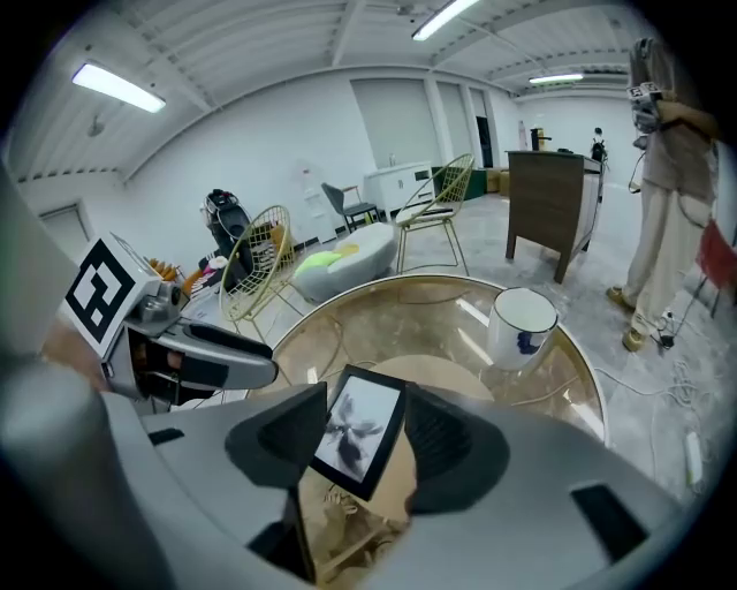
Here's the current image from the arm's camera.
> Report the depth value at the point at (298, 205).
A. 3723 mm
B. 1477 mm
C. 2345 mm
C. 2345 mm
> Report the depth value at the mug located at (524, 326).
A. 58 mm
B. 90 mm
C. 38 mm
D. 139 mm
D. 139 mm
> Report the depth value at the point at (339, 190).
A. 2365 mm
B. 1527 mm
B. 1527 mm
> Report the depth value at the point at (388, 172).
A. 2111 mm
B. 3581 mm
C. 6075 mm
A. 2111 mm
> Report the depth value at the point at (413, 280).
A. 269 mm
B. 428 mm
B. 428 mm
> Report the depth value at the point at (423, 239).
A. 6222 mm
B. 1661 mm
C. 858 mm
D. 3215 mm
B. 1661 mm
